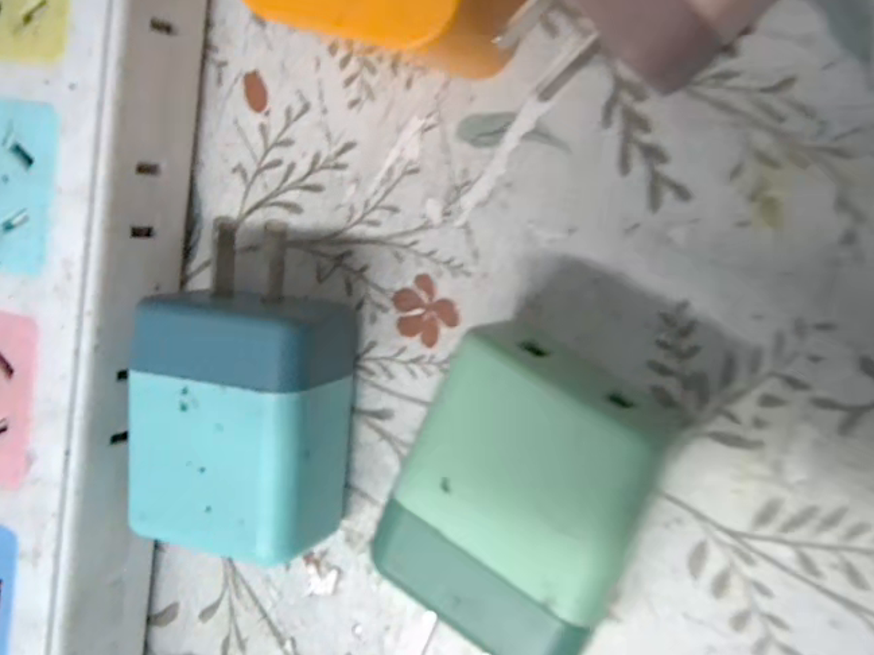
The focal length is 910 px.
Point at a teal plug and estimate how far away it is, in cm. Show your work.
Pixel: (244, 367)
Edges: (130, 383), (351, 402)
Apparent size = √((351 − 130)² + (402 − 383)²) = 222 px
True size ≈ 4.4 cm
Depth = focal length × true size ÷ apparent size = 910 × 4.4 ÷ 222 = 18.0 cm
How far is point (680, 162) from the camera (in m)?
0.17
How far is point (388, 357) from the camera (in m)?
0.19
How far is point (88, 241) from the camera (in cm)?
18.7
